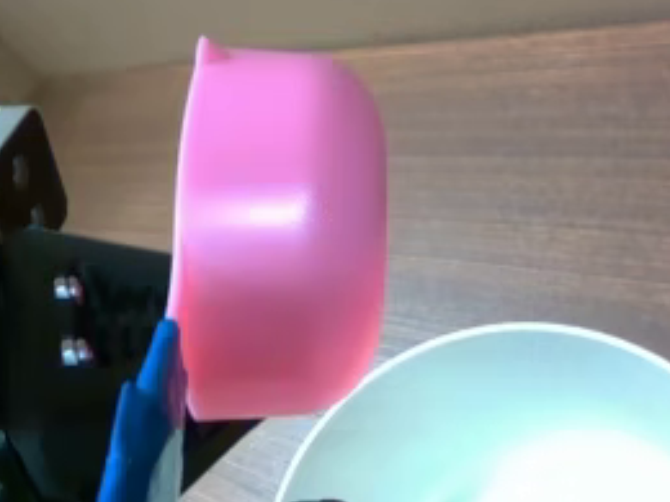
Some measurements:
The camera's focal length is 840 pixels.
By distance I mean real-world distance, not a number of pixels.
| point (215, 405) to point (668, 400) dist | 0.19 meters. |
| farthest of point (668, 400) and point (57, 462) | Point (668, 400). |
| measured depth of point (459, 21) | 0.59 meters. |
| lens-to-point (215, 405) distance | 0.15 meters. |
| point (488, 361) observed depth | 0.33 meters. |
| distance to point (81, 68) minus distance to point (246, 348) | 0.76 meters. |
